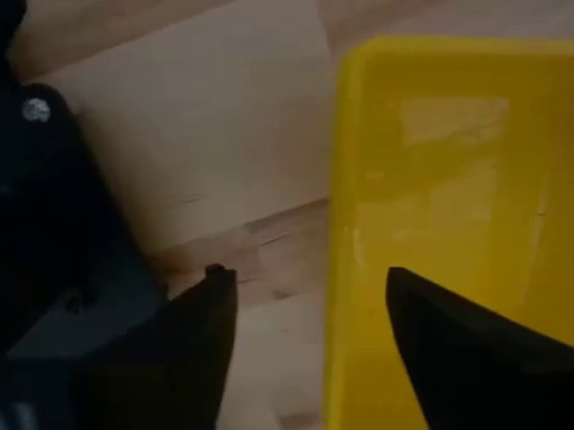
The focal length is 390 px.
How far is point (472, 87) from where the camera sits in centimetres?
16.6

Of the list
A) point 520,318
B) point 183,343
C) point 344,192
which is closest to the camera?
point 183,343

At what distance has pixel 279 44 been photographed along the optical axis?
0.170 metres

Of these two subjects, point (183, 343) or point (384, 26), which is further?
point (384, 26)

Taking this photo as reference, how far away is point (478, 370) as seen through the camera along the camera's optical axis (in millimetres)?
66

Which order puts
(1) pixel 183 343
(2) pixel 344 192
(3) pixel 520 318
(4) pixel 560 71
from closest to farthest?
(1) pixel 183 343 → (2) pixel 344 192 → (4) pixel 560 71 → (3) pixel 520 318

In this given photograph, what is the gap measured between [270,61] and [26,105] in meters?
0.101

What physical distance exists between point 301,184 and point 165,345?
138 mm

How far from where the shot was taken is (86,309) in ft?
0.583

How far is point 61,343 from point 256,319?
3.80 inches

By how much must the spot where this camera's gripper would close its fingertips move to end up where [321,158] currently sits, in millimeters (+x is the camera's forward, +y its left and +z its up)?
(78, -8, 48)

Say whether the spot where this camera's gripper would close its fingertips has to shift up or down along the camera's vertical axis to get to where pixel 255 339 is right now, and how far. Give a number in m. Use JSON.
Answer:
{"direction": "down", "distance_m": 0.052}

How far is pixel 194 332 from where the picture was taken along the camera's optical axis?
0.066 metres

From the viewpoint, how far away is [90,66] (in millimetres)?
170

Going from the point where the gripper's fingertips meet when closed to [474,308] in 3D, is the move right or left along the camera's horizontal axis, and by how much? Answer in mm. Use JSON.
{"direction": "right", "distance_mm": 29}

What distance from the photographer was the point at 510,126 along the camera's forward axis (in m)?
0.172

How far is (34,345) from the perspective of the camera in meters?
0.172

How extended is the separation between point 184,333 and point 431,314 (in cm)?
4.9

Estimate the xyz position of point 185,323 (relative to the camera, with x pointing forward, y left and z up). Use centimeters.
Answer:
(6.9, 1.8, -1.9)

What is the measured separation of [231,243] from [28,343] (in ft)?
0.336

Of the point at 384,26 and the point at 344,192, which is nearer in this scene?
the point at 344,192

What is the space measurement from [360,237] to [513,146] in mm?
80

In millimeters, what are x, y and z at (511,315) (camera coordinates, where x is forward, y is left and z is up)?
(198, -115, -52)

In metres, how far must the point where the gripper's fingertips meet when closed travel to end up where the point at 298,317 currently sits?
0.114

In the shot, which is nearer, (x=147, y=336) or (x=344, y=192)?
(x=147, y=336)

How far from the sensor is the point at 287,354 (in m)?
0.226

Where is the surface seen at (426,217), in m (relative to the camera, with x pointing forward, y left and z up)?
(0.187, -0.067, -0.001)
